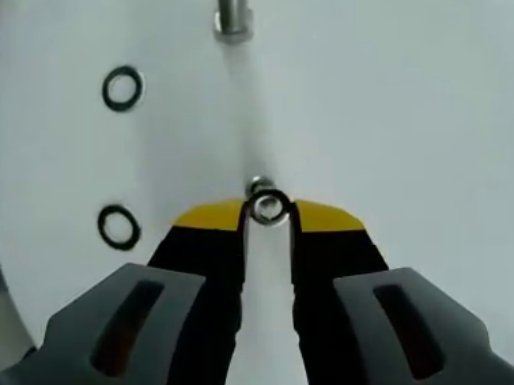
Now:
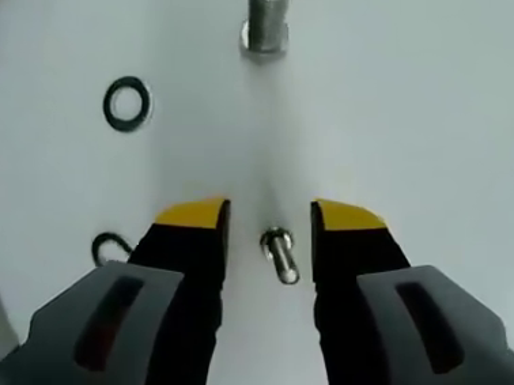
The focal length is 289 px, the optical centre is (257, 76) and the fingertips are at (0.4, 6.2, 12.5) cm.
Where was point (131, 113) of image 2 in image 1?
[126, 95]
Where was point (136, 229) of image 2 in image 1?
[139, 200]
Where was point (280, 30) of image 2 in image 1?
[246, 14]
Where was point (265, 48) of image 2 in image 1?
[235, 30]
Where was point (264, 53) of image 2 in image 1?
[235, 35]
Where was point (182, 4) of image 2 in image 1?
[163, 2]
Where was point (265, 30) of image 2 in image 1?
[234, 15]
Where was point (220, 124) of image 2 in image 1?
[203, 98]
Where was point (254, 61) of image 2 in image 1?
[227, 43]
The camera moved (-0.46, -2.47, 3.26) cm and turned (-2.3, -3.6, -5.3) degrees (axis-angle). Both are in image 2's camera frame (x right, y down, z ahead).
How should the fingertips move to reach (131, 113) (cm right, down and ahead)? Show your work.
In image 1: (126, 95)
Lens distortion: small
With the camera's turn undone = (126, 95) rotated by (2.3, 3.6, 5.3) degrees = (147, 72)
Parallax in y = 72 - 113 = -41 px
Pixels from centre = 72 - 76 = -4 px
Depth = (focal length · move down - pixels from centre · move ahead) / parallax = (289 · (-2.47) - (-4) · 3.26) / (-41) = (-713.83 - (-13.04)) / (-41) = -700.79 / (-41) = 17.1 cm
Right of the camera ≈ -8.0 cm
Down from the camera ≈ 2.3 cm
Offset = (right, down, depth) - fingertips = (-8.0, 2.3, 17.1) - (0.4, 6.2, 12.5) = (-8.4, -3.9, 4.6) cm
Between the fingers? no
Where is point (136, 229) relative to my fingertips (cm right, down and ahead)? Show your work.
In image 1: (139, 200)
Lens distortion: too large to triangulate
Depth by eye ≈ 15.0 cm
Right of the camera ≈ -7.5 cm
Down from the camera ≈ 9.5 cm
Offset = (right, down, depth) - fingertips = (-7.5, 9.5, 15.0) - (0.4, 6.2, 12.5) = (-7.9, 3.3, 2.5) cm
Between the fingers? no
